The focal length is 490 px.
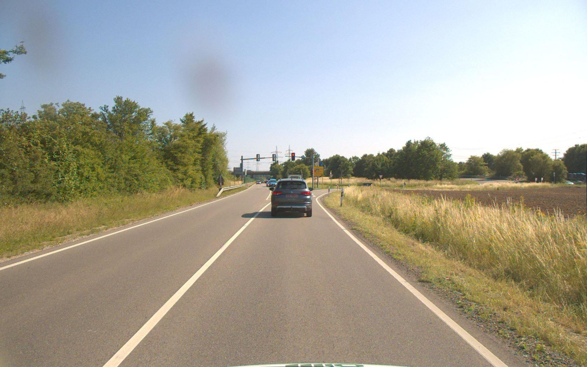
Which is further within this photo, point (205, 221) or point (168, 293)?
point (205, 221)

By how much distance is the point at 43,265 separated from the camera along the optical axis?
8698 millimetres

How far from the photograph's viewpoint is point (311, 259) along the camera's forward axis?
9.64 metres

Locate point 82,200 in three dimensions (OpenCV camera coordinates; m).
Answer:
(-9.29, 0.83, 21.20)

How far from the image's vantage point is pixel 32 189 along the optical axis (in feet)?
53.5

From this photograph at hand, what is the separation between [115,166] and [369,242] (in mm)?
17977

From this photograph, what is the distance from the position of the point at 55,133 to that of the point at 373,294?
17.4m

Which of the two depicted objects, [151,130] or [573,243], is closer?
[573,243]

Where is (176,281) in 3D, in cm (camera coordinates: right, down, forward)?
(-185, 147, 749)

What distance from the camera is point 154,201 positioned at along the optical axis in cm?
2693

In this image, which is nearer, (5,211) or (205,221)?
(5,211)

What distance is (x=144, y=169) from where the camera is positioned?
29.4 meters

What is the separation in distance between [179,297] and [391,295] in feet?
9.34

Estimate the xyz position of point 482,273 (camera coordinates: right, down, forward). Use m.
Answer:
(3.29, 1.59, 8.80)

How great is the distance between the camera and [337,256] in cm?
1023

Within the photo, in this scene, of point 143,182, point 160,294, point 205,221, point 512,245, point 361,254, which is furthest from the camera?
point 143,182

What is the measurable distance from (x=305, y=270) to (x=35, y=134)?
15.6m

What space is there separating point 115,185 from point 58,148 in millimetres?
5615

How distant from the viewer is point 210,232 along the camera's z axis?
1447 centimetres

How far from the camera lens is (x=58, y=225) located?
47.1 feet

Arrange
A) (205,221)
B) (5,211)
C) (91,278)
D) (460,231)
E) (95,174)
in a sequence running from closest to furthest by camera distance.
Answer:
(91,278)
(460,231)
(5,211)
(205,221)
(95,174)

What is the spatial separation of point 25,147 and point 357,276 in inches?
627

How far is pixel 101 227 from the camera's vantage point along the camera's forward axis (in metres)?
16.5
